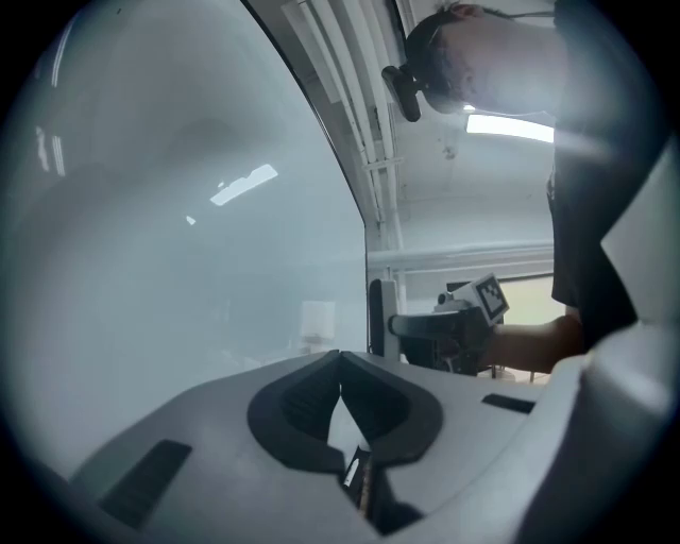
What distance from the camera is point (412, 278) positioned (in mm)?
2166

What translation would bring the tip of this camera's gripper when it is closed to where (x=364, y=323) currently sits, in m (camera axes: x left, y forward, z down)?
(-0.083, 0.484, 0.144)

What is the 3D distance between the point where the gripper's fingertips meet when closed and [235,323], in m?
0.093

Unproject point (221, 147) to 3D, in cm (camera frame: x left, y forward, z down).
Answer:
(10.1, 9.6, -10.6)

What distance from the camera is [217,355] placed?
0.092m

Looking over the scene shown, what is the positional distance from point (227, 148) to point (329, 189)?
26.1 centimetres

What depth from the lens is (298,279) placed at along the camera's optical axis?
0.202m

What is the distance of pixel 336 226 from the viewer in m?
0.360

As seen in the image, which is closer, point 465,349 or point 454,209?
point 465,349

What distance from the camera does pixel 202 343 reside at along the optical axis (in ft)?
0.273

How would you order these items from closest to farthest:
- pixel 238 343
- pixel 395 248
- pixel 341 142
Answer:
pixel 238 343
pixel 341 142
pixel 395 248

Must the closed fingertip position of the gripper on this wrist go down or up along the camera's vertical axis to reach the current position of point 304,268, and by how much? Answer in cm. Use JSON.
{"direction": "up", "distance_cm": 5.9}

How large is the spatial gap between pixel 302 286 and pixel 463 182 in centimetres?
305.3

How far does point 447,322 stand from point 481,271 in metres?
2.646

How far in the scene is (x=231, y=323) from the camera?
10.8cm

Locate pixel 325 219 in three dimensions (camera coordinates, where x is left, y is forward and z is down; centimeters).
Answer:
(3.0, 30.3, -10.3)

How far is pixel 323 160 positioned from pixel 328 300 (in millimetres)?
300

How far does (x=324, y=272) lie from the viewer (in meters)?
0.282

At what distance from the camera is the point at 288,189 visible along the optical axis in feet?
0.627

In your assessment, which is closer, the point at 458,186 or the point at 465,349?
the point at 465,349

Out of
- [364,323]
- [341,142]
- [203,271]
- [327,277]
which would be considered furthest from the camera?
[341,142]

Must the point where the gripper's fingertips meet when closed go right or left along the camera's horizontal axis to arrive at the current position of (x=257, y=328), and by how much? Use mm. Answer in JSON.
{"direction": "left", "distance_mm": 84}

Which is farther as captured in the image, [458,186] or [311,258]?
[458,186]

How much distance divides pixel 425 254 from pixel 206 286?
6.240ft

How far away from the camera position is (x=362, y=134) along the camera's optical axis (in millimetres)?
1134

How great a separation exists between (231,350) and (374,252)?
6.247 ft

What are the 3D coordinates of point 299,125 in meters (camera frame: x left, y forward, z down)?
(0.073, 0.216, -0.254)
